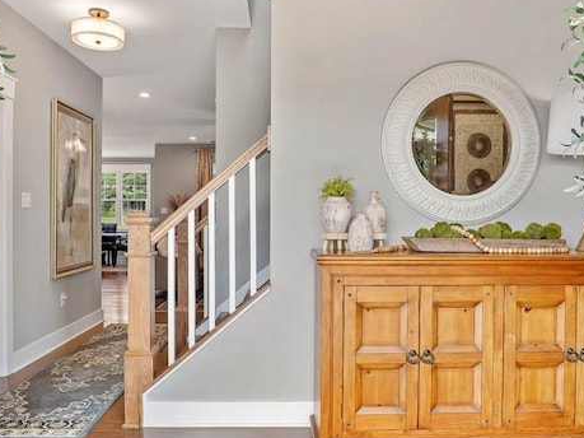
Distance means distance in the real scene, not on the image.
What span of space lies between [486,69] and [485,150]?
45 centimetres

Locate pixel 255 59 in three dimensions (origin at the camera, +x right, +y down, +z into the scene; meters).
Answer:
(-0.30, -1.29, 3.74)

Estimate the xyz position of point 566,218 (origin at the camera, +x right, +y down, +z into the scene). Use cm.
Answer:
(156, 0, 265)

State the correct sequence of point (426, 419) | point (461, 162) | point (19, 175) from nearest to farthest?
point (426, 419) → point (461, 162) → point (19, 175)

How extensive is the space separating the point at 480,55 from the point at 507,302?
138 cm

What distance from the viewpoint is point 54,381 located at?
3207 mm

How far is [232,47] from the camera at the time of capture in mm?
3737

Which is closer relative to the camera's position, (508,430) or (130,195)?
(508,430)

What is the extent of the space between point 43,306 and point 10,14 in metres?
2.26

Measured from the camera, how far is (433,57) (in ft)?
8.52

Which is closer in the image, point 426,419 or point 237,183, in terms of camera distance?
point 426,419

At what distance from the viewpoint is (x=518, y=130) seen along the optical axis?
2.59 metres

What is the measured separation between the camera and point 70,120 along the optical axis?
4.24 m

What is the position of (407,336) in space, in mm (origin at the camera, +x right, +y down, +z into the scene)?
(529, 539, 2132)

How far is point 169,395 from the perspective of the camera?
101 inches

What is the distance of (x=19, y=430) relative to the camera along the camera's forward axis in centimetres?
248

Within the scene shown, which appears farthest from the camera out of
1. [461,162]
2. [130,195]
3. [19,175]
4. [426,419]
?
[130,195]

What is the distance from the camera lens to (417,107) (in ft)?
8.43

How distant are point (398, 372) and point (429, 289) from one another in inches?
16.0

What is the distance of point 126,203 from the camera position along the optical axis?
1122 centimetres

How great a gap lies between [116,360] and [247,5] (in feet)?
9.45

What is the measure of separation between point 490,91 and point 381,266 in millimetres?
1242

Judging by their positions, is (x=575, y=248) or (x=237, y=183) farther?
(x=237, y=183)
